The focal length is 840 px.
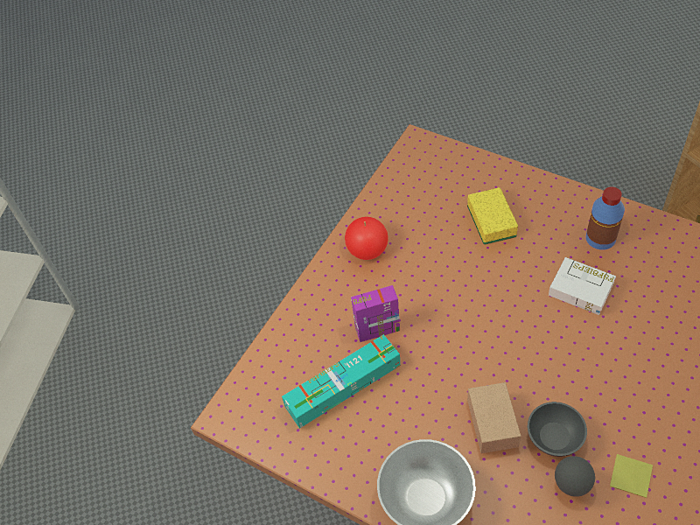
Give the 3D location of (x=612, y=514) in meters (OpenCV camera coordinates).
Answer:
(0.377, 0.360, 1.205)

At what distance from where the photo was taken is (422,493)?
1241mm

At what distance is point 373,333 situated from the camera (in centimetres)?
139.6

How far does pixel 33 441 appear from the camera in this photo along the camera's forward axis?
6.996ft

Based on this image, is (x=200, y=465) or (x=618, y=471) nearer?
(x=618, y=471)

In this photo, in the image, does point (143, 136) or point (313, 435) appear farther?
point (143, 136)

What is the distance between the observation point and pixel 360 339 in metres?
1.400

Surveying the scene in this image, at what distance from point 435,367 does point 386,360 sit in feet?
0.287

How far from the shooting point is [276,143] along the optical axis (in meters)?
2.691

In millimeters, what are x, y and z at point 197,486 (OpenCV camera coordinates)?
(-368, 539, 2027)

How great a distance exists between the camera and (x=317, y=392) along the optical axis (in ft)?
4.312

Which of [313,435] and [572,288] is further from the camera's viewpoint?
[572,288]

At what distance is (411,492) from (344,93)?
1.806 metres

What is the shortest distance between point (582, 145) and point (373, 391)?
151.3 centimetres

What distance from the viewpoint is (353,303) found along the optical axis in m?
1.338

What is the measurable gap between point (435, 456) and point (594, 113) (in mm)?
1723

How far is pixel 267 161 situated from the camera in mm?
2646
